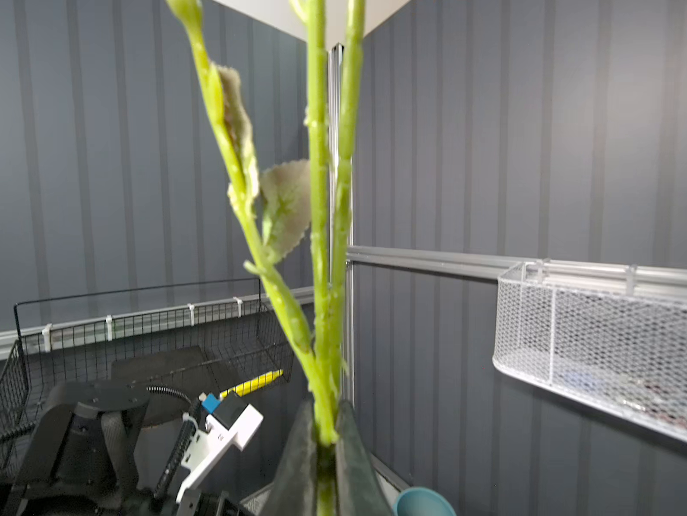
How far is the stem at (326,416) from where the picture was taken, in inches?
Its depth is about 3.0 inches.
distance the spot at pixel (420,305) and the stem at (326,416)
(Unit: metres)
0.561 metres or so.
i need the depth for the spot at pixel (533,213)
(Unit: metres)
Close to 0.439 metres.
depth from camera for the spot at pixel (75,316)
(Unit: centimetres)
43.8 centimetres.
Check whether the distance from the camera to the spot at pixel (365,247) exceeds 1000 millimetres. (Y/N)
N
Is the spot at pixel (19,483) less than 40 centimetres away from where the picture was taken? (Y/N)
Y
